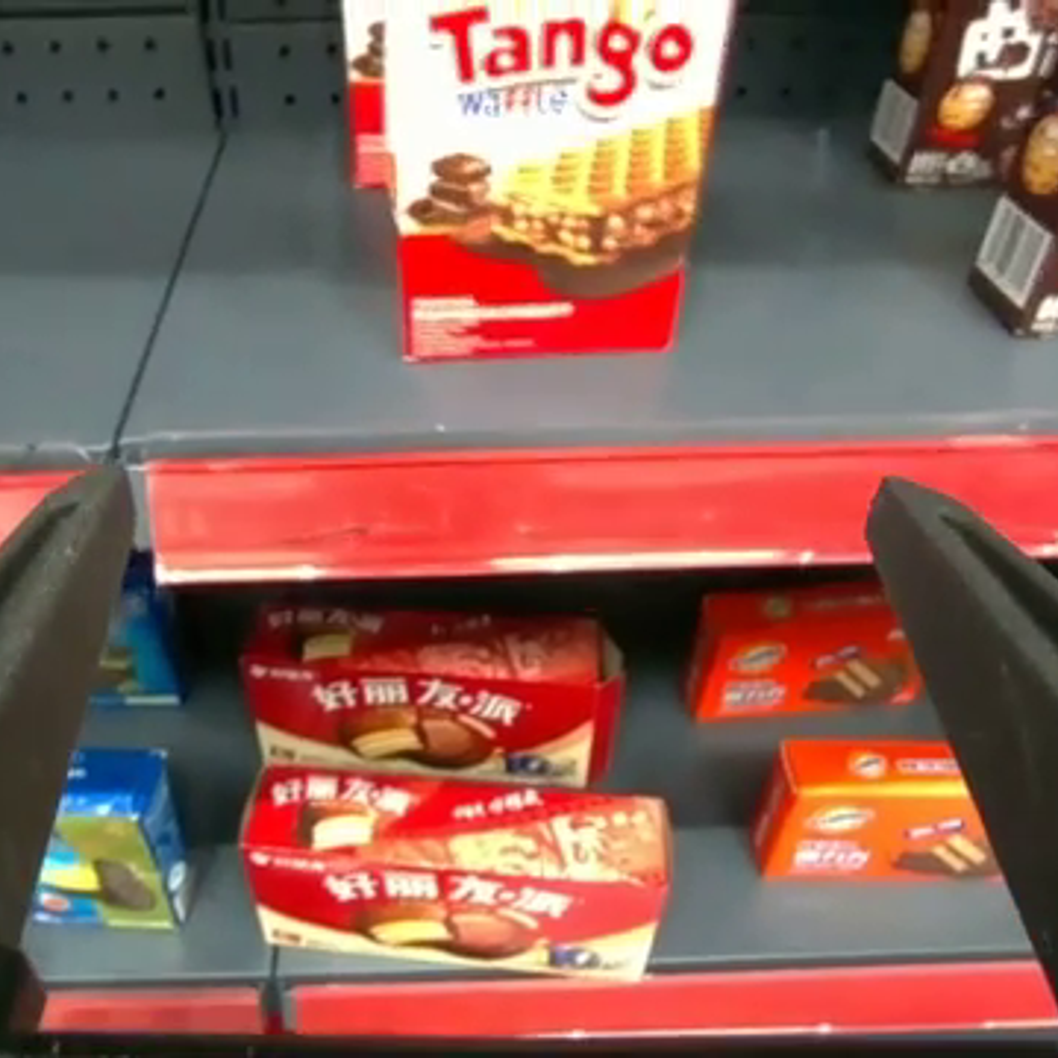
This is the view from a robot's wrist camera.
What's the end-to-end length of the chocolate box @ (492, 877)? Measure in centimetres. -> Around 22.7 cm, longest side.
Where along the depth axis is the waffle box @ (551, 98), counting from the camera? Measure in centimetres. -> It's about 30.1 cm away.
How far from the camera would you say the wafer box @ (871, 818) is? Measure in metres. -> Close to 0.564 m.
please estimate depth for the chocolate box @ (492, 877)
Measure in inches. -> It's 19.9 in away.
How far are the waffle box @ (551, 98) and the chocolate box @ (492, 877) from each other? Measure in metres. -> That's roughly 0.382 m.
